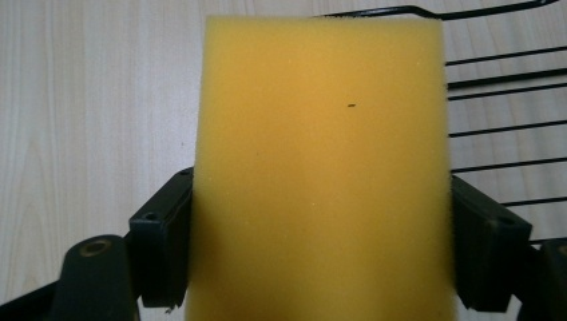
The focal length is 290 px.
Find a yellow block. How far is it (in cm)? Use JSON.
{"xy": [321, 224], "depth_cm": 7.4}
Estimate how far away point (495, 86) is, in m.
0.17
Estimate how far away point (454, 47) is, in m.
0.18
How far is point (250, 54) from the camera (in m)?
0.07
